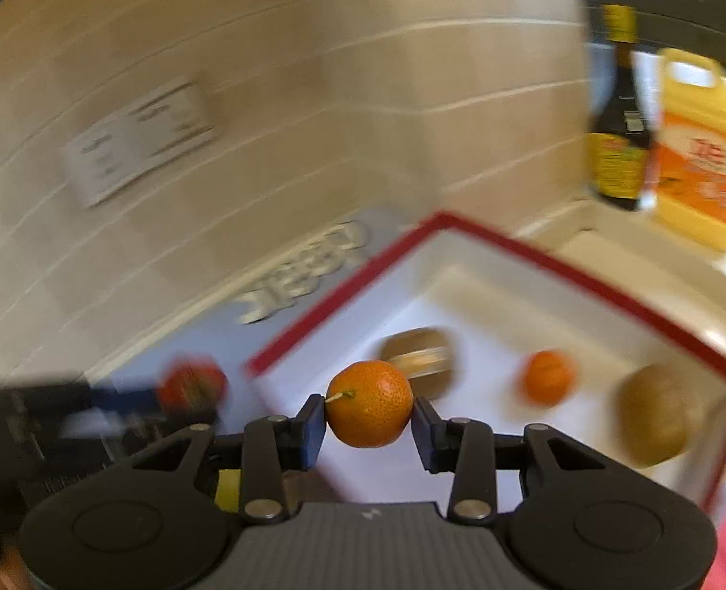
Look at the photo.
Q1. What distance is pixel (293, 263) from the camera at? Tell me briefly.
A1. 0.431 m, roughly.

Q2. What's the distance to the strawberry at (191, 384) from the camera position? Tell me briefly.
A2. 0.163 m from the camera.

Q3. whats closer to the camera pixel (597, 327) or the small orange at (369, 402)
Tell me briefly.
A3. The small orange at (369, 402) is in front.

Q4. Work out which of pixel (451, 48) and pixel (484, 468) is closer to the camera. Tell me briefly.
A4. Pixel (484, 468).

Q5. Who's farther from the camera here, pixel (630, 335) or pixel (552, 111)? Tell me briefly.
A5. It would be pixel (552, 111).

